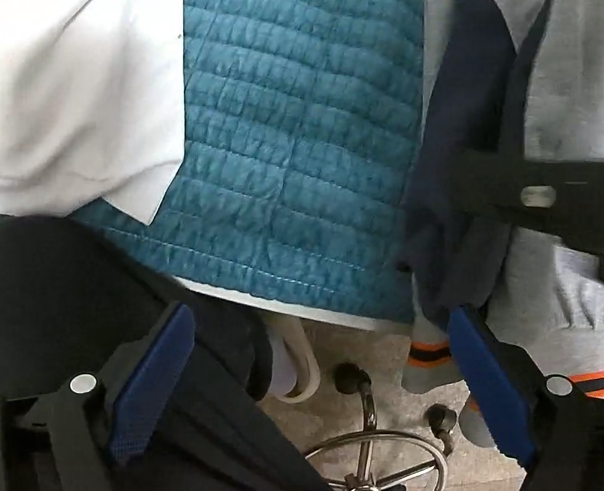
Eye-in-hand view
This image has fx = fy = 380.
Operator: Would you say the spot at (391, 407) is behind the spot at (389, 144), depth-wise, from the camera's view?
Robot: Yep
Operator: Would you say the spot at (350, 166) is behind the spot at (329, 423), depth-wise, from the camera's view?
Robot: Nope
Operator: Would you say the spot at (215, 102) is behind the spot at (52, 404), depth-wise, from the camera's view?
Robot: Yep
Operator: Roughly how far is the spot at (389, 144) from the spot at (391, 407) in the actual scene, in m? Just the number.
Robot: 0.746
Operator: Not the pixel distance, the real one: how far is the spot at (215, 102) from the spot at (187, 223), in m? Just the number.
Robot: 0.069
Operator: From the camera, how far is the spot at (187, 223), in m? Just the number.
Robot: 0.203
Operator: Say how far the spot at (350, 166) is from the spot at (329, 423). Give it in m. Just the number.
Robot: 0.737
